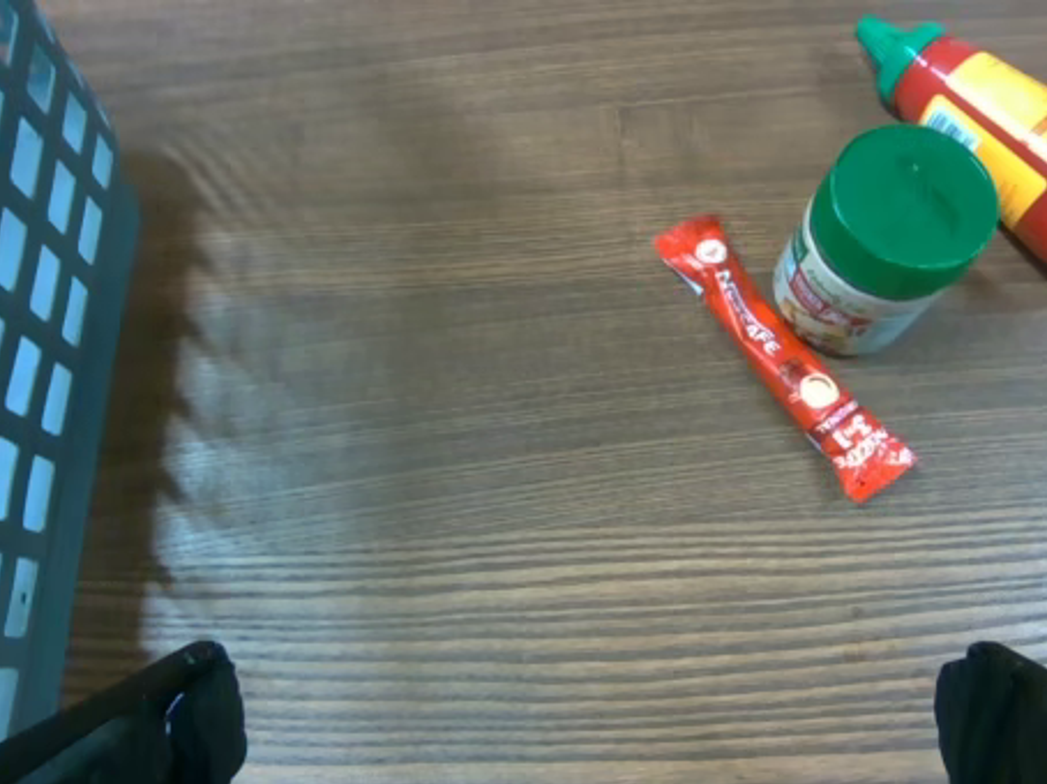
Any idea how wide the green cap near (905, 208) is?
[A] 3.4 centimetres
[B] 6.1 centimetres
B
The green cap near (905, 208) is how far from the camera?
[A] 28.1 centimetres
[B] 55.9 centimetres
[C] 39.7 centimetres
A
